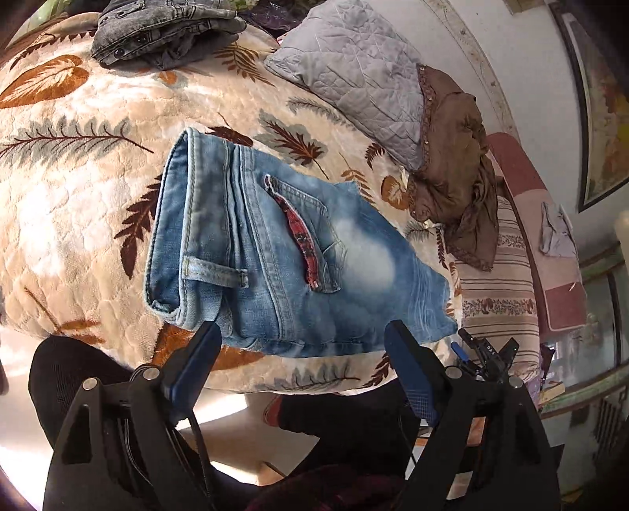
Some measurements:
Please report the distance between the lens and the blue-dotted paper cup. This image doesn't seem to have a blue-dotted paper cup in it.
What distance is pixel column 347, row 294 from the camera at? Approximately 11.7 inches
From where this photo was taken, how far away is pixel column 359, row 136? Approximately 21.2 inches
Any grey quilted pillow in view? Yep
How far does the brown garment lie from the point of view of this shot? Approximately 20.7 inches
